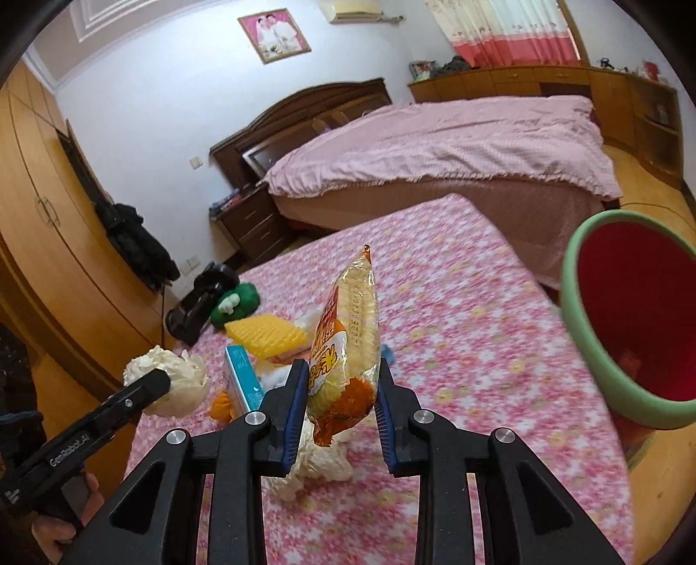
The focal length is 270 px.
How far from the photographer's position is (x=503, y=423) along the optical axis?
0.14 m

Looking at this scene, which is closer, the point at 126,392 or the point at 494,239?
the point at 126,392

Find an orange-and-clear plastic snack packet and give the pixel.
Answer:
(346, 343)

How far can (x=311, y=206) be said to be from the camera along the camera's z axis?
148.4 centimetres

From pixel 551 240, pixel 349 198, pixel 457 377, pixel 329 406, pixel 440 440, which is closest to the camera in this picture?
pixel 440 440

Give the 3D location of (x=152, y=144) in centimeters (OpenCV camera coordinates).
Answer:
(-143.7, -116.2, 141.6)

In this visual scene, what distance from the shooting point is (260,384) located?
0.22 metres

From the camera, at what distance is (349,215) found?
1.27m

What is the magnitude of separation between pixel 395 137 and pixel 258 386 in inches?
60.51

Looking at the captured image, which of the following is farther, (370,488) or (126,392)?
(370,488)

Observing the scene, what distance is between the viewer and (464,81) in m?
2.03

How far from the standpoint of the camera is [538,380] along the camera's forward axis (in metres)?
0.15

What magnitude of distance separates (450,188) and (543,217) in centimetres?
30.4

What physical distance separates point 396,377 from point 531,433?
12.0 cm

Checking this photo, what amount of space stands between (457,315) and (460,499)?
20.5cm

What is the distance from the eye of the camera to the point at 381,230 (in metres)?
0.41

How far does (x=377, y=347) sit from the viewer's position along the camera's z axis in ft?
0.36

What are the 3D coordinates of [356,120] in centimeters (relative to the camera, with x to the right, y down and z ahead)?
(13.2, -158.2, 202.0)
